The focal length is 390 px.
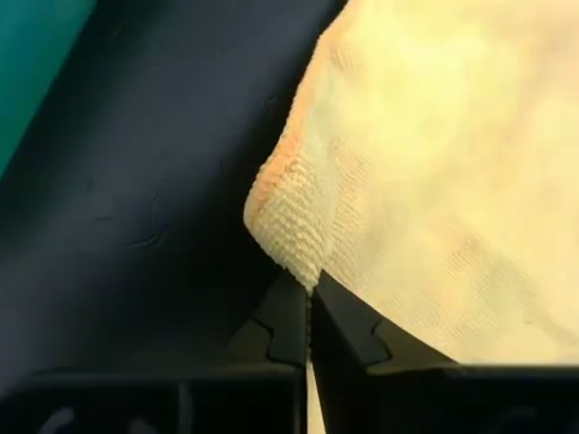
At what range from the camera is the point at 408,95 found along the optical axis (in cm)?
17.2

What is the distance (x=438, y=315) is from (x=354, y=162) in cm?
7.5

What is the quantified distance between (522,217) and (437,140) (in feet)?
0.192

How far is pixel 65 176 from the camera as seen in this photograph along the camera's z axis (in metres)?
0.138

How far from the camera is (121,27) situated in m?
0.147

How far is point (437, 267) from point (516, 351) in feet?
0.184

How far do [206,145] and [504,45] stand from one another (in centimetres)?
15.5

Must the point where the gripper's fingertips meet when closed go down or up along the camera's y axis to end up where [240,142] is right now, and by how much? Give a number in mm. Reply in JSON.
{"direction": "up", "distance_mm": 50}

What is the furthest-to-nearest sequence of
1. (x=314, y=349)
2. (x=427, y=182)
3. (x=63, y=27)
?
(x=427, y=182), (x=63, y=27), (x=314, y=349)

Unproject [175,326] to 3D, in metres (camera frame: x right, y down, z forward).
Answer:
(-0.044, 0.042, 0.149)

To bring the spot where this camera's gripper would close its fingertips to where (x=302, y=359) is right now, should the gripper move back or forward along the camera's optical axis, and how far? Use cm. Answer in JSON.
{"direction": "back", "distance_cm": 4.7}

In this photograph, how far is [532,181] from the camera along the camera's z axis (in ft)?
0.636

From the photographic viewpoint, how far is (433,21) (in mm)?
181

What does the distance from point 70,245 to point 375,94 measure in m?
0.133

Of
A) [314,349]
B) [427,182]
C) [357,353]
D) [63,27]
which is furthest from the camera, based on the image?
[427,182]

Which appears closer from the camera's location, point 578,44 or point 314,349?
point 314,349

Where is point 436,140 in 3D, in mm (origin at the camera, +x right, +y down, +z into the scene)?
(65, -34, 176)

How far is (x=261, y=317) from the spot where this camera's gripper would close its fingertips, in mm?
37

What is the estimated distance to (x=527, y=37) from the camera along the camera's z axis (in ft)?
0.657

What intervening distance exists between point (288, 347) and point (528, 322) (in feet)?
0.543

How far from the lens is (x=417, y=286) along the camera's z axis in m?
0.166

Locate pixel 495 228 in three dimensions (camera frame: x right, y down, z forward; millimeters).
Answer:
(94, 5, 183)

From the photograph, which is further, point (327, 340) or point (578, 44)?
point (578, 44)

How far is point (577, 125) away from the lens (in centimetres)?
20.5

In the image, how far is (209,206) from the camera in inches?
6.08

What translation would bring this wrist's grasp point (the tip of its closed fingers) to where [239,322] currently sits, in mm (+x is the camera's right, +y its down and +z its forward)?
(-25, 22, 47)

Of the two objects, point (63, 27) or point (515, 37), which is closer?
point (63, 27)
